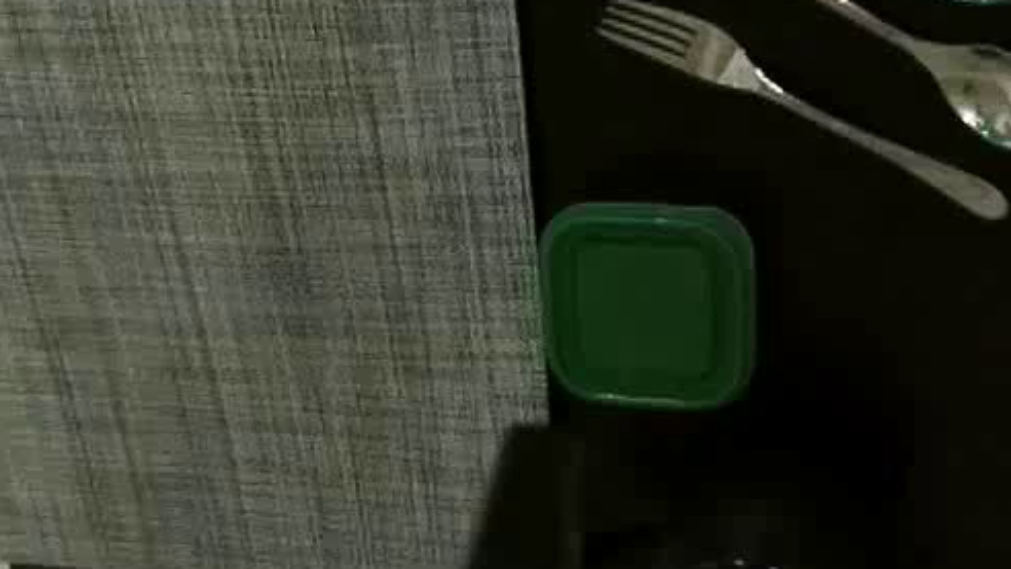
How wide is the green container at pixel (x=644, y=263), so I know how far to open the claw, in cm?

8.9 cm or so.

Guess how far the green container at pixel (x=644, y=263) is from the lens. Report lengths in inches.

The depth is 24.4 in.

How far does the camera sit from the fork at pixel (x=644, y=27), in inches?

24.1 in, roughly.

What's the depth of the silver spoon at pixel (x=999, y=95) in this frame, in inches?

Depth: 23.2 in.

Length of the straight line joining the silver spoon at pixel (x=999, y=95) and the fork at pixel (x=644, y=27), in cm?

Around 14.5 cm.

